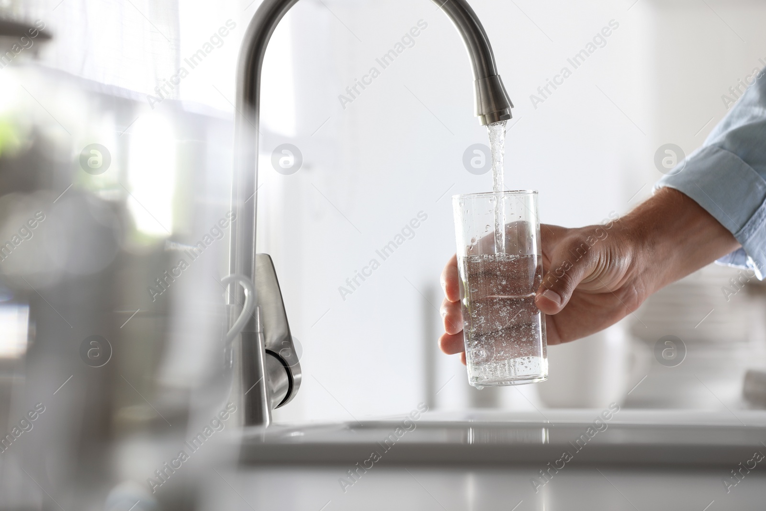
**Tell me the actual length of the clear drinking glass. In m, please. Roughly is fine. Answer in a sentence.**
Taking its longest dimension, the clear drinking glass measures about 0.14 m.

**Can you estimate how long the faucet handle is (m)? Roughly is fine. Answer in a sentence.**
The true length of the faucet handle, not its pixel size, is 0.11 m.

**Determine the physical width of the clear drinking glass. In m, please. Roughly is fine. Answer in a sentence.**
To fit around the clear drinking glass, the fingers should spread 0.06 m.

